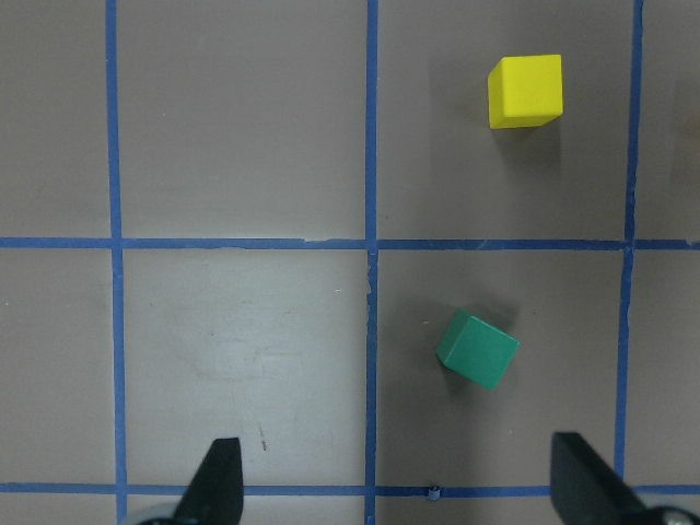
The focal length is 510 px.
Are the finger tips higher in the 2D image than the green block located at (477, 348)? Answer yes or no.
No.
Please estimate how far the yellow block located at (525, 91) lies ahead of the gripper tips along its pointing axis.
Approximately 280 millimetres.
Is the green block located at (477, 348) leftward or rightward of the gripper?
Right.
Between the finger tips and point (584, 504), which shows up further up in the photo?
The finger tips.
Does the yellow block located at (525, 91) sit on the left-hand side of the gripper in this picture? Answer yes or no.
No.
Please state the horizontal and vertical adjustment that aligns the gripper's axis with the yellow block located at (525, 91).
Right 128 millimetres / up 170 millimetres.
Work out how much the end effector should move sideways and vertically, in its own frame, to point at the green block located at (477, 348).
Right 91 millimetres / down 44 millimetres.
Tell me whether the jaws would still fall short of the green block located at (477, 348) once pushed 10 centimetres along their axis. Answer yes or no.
Yes.
